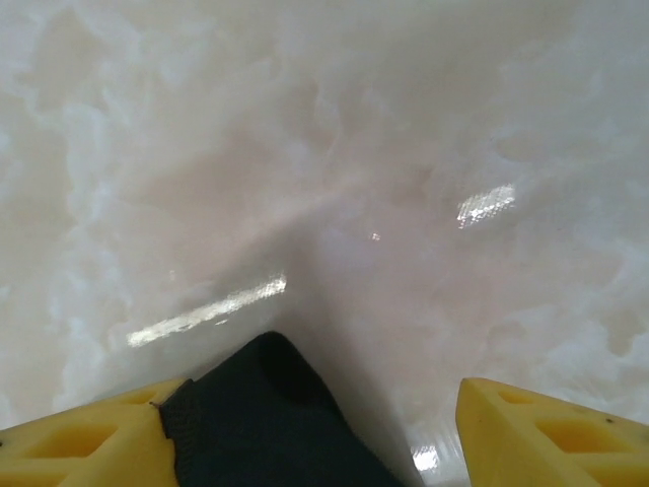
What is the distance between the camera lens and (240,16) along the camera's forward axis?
129mm

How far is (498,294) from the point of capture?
12.7 cm

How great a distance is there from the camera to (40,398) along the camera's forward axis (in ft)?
0.566

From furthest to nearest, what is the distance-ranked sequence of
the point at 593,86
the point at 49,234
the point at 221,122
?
the point at 49,234 → the point at 221,122 → the point at 593,86

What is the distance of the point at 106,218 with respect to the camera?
151mm

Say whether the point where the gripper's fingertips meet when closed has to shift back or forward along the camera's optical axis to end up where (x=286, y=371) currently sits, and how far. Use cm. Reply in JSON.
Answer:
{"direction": "forward", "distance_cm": 4.6}

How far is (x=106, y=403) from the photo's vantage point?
0.254 feet

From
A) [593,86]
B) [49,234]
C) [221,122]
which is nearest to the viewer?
[593,86]

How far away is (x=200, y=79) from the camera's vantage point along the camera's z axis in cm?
13.5

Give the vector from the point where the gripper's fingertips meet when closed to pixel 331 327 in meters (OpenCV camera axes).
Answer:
(0.002, -0.008, 0.047)

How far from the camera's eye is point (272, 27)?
0.128m

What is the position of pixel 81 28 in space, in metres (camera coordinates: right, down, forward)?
(-0.087, -0.078, 0.141)

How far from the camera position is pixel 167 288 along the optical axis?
0.151 meters

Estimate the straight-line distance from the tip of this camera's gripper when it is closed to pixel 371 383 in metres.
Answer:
0.051

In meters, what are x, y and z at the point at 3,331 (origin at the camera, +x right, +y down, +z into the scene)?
(-0.139, 0.036, 0.171)

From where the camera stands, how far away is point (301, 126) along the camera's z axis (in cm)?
13.1

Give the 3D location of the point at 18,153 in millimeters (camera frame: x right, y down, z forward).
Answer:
(-120, -37, 155)

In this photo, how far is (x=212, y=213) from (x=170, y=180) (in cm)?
2.0

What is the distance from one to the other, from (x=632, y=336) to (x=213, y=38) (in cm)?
16.4

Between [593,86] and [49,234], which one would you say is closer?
[593,86]

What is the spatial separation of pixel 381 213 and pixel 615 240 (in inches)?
2.75

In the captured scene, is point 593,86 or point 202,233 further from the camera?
point 202,233

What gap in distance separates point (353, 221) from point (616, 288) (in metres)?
0.083

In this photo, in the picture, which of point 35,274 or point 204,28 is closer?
point 204,28

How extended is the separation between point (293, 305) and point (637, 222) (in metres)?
0.110

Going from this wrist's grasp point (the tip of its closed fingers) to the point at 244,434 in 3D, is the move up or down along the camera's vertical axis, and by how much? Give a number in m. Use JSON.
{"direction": "down", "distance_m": 0.028}
